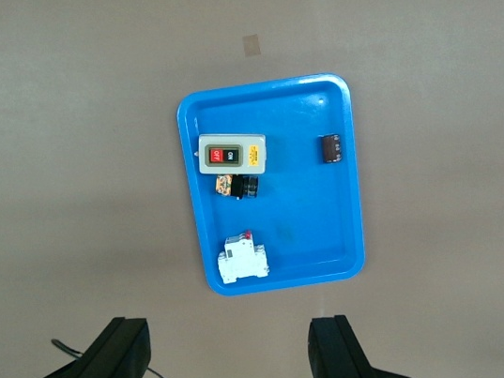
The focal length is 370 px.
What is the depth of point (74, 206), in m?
0.592
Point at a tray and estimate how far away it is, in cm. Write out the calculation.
Position in the image: (304, 214)
Endpoints: (260, 82), (289, 286)
Apparent size = sqrt((289 - 260)^2 + (286 - 82)^2) = 206 px
Real size ≈ 32.7 cm
Distance = focal length * real size / apparent size = 370 * 32.7 / 206 = 58.7 cm
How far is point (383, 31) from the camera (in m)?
0.542
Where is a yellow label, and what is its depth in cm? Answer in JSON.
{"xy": [252, 157], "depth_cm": 52.9}
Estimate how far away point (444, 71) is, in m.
0.555
